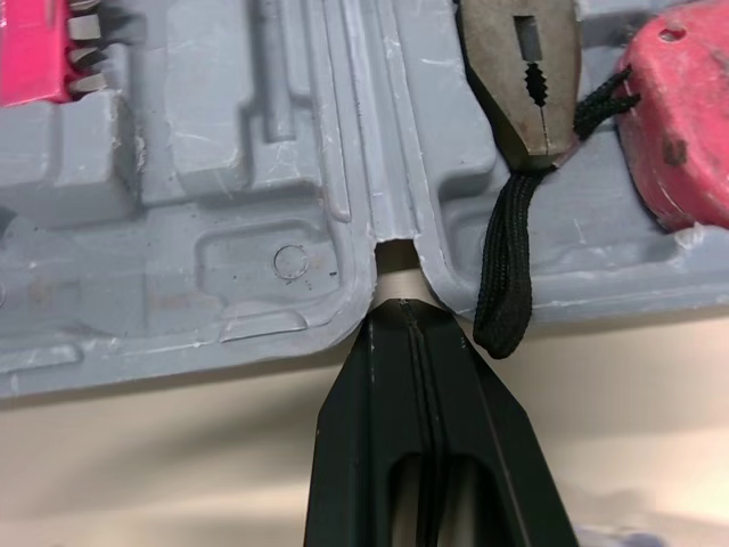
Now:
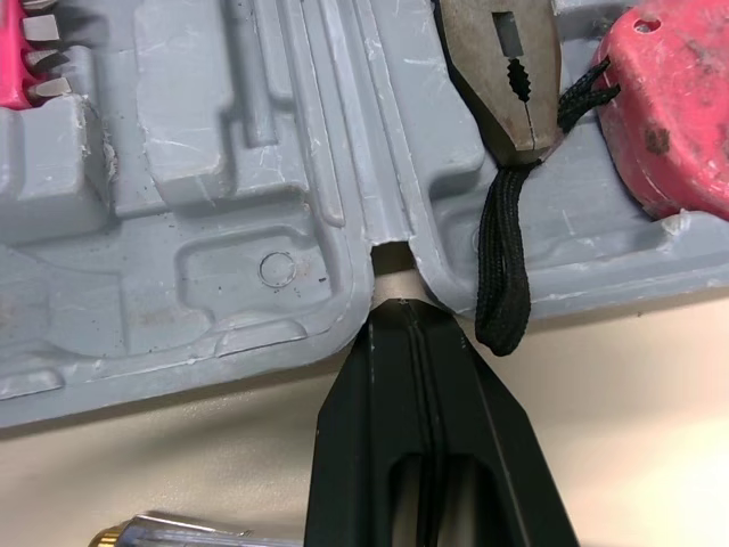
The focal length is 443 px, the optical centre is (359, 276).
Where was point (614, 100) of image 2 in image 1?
moved
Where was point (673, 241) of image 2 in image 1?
moved
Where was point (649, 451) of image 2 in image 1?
out of view
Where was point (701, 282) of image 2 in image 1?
moved
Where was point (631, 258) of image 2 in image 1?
moved
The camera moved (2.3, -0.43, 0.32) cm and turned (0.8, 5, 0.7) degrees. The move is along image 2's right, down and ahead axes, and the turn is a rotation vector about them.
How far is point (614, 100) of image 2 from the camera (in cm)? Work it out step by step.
In image 1: it moved, so can't triangulate
Depth ≈ 10.0 cm
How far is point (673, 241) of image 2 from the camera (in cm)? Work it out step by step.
In image 1: it moved, so can't triangulate
Depth ≈ 8.9 cm
